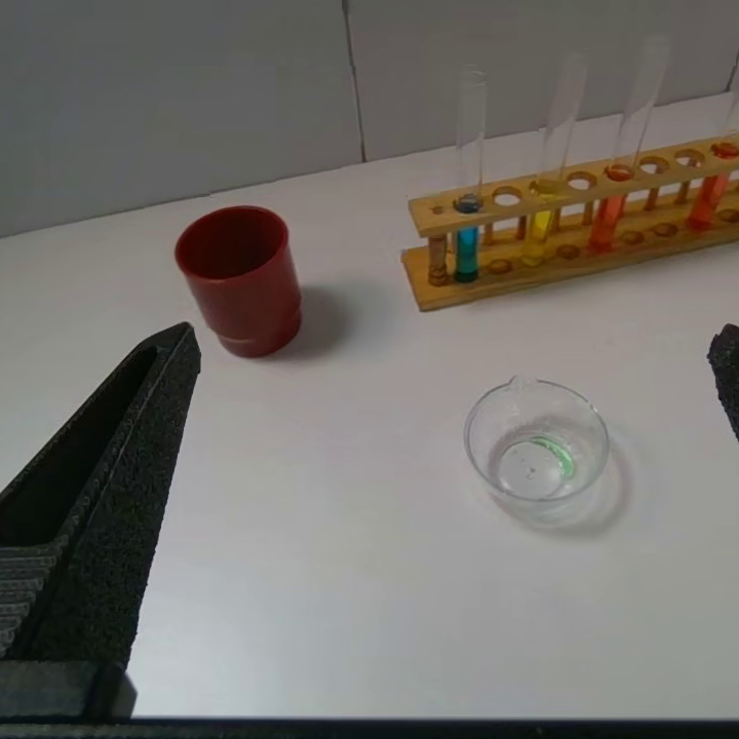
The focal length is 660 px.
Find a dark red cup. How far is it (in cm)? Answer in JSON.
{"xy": [231, 249], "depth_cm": 51.5}
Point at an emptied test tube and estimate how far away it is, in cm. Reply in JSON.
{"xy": [619, 170], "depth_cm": 48.9}
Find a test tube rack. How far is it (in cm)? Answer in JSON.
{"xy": [651, 234], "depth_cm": 54.8}
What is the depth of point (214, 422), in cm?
47.9
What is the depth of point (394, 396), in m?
0.48
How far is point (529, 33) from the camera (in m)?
0.61
